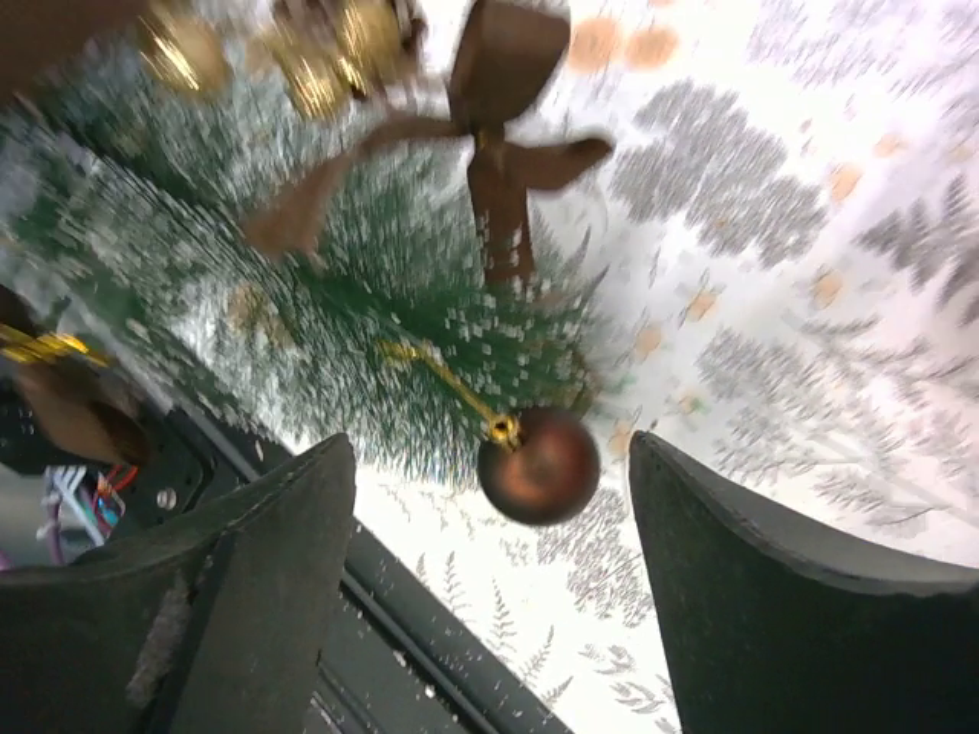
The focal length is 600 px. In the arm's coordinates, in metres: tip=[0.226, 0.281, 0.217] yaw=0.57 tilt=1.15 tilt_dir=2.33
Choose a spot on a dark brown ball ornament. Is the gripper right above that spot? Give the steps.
Dark brown ball ornament: pixel (542, 482)
Where the gripper would land: (568, 473)
Error right in the image ≈ -0.009 m
Error up in the image ≈ -0.003 m
Image right, in the arm's axes = (cos(yaw), sin(yaw)) = (cos(0.57), sin(0.57)) = (0.842, 0.540)
Image up, in the arm's axes = (-sin(yaw), cos(yaw)) = (-0.540, 0.842)
Move = error right · image right + error up · image up = -0.009 · (0.842, 0.540) + (-0.003) · (-0.540, 0.842) = (-0.006, -0.007) m
New position = tip + move = (0.226, 0.281) + (-0.006, -0.007) = (0.220, 0.274) m
Distance to move = √((-0.006)² + (-0.007)²) = 0.009 m
Lined up (within 0.02 m)? 0.009 < 0.02, so yes
